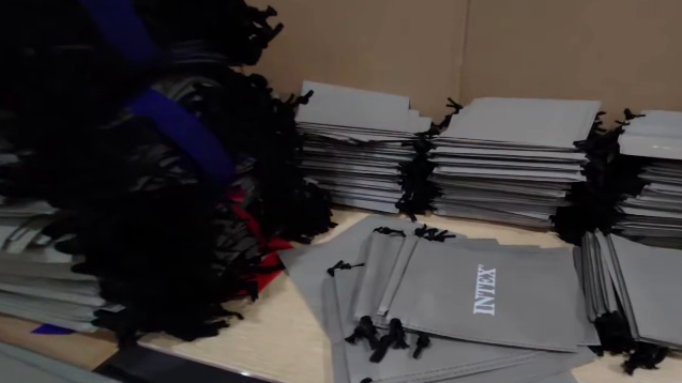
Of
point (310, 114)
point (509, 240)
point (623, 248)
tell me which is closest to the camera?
point (623, 248)

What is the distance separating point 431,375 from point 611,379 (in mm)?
153

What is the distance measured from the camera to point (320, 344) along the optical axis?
0.930 feet

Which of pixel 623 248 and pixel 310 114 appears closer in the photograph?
pixel 623 248

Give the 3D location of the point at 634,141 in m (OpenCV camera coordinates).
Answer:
(0.368, -0.097, 0.383)

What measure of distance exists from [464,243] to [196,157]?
287 millimetres

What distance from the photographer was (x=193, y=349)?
1.014 feet

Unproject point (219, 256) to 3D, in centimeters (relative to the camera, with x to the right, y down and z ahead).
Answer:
(-11.2, 8.5, 36.0)

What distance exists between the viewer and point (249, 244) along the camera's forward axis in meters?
0.389

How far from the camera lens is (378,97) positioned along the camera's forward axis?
65.0 centimetres

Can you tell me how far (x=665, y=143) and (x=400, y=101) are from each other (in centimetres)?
42.1

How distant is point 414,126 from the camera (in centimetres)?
63.2

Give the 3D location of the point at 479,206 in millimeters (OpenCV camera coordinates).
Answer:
(180, 20, 434)

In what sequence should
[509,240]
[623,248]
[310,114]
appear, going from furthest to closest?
[310,114]
[509,240]
[623,248]

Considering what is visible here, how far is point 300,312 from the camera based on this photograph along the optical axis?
0.329 metres

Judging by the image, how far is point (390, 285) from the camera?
0.313m

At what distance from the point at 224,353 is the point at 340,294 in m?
0.115

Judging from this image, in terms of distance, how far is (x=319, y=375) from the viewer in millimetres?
251

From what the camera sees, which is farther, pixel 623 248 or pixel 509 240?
pixel 509 240

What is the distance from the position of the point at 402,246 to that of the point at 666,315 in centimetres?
28.2

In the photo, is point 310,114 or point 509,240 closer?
point 509,240

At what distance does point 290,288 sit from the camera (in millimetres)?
370

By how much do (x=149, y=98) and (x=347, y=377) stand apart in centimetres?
29.7
